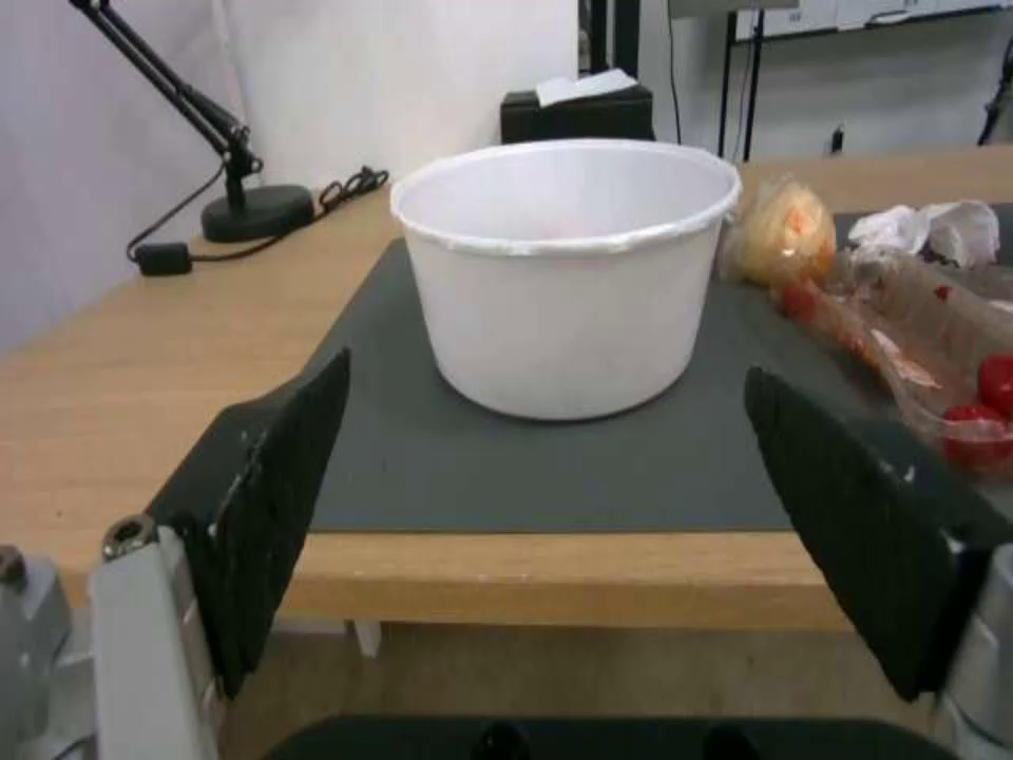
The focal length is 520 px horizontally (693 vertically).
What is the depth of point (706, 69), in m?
2.739
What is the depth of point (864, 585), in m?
0.088
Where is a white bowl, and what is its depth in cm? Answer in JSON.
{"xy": [570, 276], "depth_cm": 25.4}
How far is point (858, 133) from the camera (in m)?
2.809
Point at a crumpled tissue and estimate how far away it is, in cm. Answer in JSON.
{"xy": [930, 231], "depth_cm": 43.5}
